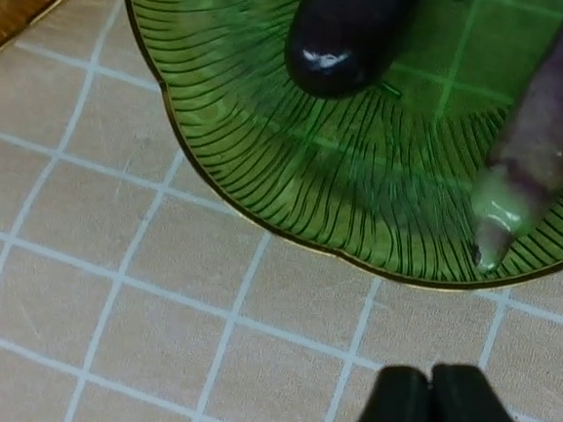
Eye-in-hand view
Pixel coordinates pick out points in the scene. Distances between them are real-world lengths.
Q1. How far is the point at column 558, row 139 from the point at column 498, row 370?
A1. 9.3 cm

Q2. Along the viewing direction, how far away is the green plate at column 244, row 81?
A2. 36.8 cm

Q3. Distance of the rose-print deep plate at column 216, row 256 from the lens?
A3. Not visible

Q4. Where along the depth axis is the point at column 334, row 364, counting from the camera?
A4. 34.9 cm

